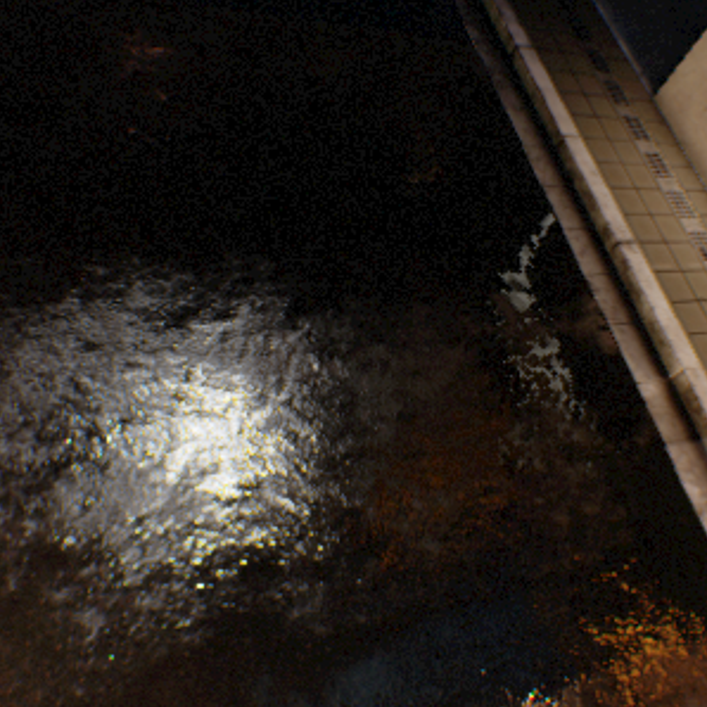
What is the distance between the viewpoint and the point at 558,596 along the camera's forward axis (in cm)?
515

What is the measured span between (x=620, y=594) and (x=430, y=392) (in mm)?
1949

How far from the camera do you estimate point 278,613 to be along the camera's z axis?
459 centimetres

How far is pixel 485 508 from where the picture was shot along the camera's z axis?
17.5 ft

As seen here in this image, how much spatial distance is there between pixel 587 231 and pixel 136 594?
5095mm

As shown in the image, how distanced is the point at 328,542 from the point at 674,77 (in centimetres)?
662

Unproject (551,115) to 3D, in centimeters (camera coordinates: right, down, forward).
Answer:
(211, -252, 768)

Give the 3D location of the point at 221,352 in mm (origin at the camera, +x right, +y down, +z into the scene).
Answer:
(-874, -25, 5358)

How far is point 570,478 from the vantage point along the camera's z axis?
567 cm

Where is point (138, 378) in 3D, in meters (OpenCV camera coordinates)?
(-1.35, 0.14, 5.08)

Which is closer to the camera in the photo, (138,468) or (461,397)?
(138,468)

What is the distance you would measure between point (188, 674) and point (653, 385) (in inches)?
169

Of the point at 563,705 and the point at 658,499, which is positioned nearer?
the point at 563,705

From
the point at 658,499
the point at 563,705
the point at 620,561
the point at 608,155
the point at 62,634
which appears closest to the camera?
the point at 62,634

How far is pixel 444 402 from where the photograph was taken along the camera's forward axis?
5685 mm

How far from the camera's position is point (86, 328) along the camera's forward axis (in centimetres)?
516

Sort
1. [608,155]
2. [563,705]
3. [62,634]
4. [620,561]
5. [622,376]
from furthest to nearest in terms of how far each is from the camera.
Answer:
[608,155] > [622,376] > [620,561] > [563,705] > [62,634]

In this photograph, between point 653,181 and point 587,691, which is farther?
point 653,181

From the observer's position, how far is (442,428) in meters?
5.56

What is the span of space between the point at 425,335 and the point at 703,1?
8.11 m

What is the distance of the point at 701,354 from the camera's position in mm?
6483

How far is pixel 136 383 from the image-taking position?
506 centimetres

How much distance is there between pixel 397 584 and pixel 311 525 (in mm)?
654
